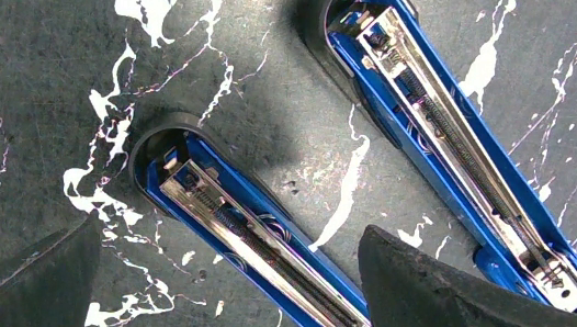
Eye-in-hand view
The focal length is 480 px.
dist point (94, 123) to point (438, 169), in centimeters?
11.9 cm

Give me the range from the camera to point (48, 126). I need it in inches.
5.8 in

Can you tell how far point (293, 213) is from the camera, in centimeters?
18.6 cm

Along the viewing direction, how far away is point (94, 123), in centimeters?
15.2 cm

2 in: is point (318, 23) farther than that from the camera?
yes

